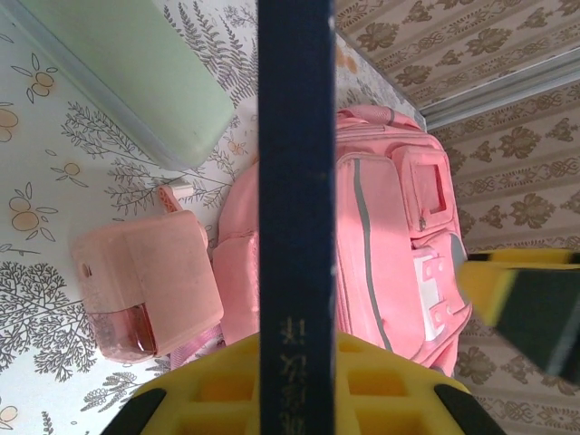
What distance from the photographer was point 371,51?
0.631 metres

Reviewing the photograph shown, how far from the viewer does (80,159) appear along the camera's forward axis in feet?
0.754

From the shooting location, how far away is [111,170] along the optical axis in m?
0.244

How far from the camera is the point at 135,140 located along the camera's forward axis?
25.4 centimetres

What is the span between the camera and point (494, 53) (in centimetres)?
63.8

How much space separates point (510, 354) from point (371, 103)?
509 mm

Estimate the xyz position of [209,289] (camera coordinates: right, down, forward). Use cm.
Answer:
(-5.3, 4.5, 22.3)

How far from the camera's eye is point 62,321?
207 mm

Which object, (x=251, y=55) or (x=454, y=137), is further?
(x=454, y=137)

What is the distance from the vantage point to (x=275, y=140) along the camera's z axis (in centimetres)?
4.7

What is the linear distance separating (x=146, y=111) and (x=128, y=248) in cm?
9.6

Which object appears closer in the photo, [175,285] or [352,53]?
[175,285]

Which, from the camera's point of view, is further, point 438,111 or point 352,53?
point 438,111

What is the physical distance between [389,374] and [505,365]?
2.324 ft

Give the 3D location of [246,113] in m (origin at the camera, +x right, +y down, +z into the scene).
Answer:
(-0.047, -0.105, 0.356)

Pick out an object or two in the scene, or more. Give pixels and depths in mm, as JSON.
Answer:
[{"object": "pale green case", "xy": [137, 73], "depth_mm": 226}, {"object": "small pink box", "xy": [149, 290], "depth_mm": 193}]

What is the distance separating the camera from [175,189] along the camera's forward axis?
273mm

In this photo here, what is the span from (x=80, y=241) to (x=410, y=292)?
0.311 meters
